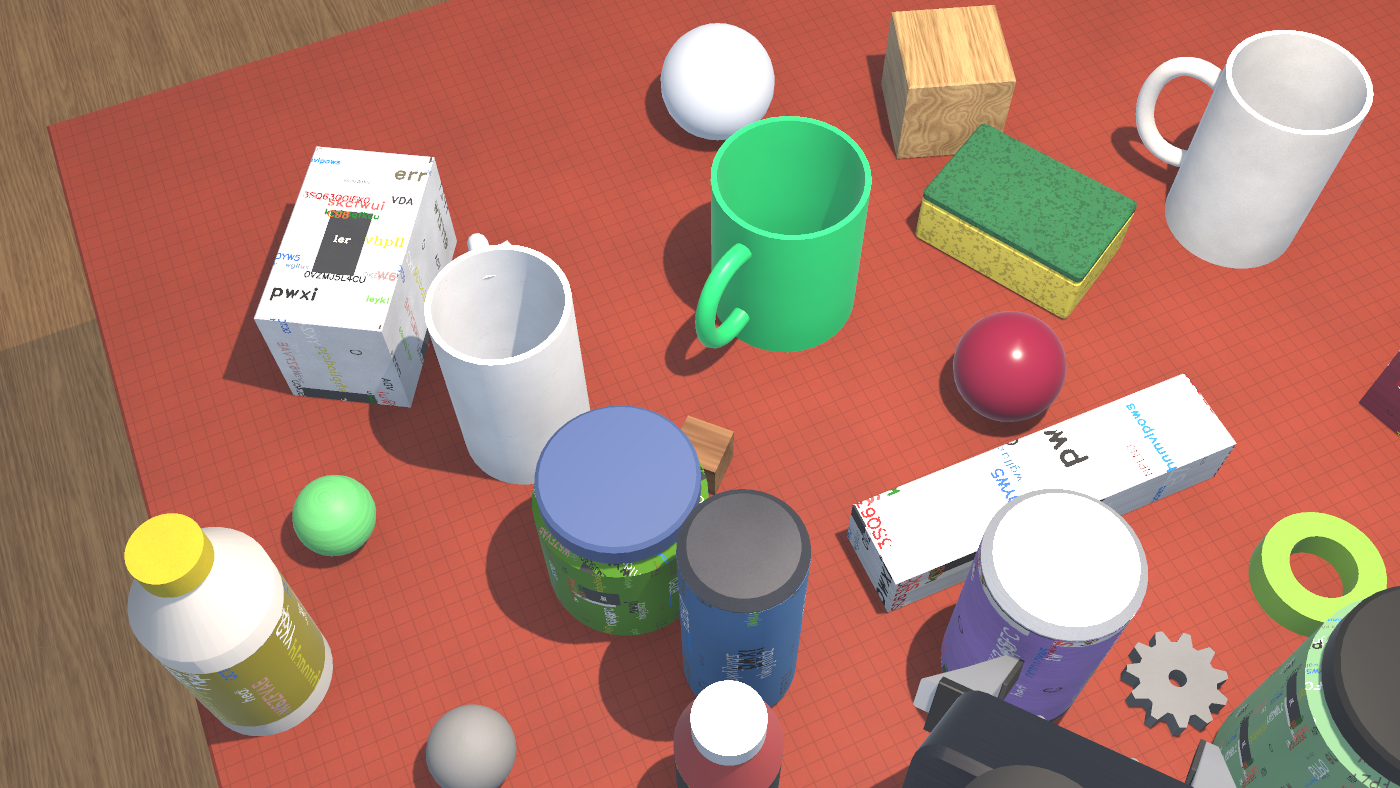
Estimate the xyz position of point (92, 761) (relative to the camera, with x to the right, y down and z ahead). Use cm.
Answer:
(-59.4, 35.9, 131.8)

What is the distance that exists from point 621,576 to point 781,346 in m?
0.19

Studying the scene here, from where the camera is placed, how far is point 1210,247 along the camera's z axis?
0.75 m

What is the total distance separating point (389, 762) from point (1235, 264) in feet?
1.71

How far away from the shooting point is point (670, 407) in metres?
0.71

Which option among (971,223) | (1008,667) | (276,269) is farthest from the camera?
(971,223)

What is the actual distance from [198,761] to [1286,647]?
1051mm

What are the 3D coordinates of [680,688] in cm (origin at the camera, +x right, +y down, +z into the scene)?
(-0.9, 13.9, 63.5)

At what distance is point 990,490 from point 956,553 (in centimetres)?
3.8

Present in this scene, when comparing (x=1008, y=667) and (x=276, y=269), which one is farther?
(x=276, y=269)

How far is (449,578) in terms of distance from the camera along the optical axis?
0.67 meters

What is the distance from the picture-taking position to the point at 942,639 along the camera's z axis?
64.6 cm

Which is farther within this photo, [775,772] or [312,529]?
[312,529]

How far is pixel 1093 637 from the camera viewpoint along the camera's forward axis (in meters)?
0.52

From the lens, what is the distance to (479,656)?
2.113ft

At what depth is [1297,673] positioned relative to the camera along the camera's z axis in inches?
20.41

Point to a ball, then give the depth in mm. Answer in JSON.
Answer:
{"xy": [334, 515], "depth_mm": 642}

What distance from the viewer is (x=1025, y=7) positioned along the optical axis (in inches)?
34.09
